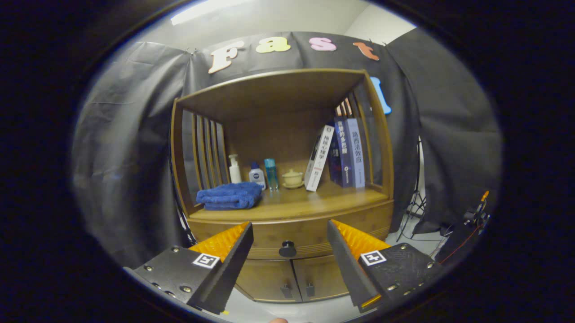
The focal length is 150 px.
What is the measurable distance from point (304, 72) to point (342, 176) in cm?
38.4

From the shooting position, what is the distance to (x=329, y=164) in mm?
626

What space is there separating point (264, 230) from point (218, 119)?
539 mm

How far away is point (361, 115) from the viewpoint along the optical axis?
0.394m

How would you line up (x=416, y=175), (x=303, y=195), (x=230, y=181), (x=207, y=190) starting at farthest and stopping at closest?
(x=416, y=175)
(x=230, y=181)
(x=303, y=195)
(x=207, y=190)

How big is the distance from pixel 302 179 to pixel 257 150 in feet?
0.845

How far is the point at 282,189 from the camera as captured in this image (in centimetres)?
56.5

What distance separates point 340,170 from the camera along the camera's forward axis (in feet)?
1.596

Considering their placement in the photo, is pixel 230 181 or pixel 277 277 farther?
pixel 230 181

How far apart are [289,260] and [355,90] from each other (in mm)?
612

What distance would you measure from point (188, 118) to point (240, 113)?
0.438 m

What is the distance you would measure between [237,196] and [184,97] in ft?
1.207

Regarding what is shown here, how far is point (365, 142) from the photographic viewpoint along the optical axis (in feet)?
1.352

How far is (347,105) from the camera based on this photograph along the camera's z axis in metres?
0.466

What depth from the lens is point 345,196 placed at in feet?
1.265

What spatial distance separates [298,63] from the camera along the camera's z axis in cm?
67.4

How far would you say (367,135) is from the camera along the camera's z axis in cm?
39.3

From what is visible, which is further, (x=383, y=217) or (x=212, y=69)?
(x=212, y=69)

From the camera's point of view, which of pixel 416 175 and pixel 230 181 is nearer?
pixel 230 181

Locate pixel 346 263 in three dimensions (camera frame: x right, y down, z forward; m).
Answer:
(0.037, 0.073, 0.072)

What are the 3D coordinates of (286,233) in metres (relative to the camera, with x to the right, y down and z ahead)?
(-0.009, 0.167, 0.297)

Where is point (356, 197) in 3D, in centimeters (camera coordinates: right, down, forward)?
(17.9, 9.2, 36.1)

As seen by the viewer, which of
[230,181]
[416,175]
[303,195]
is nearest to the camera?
[303,195]
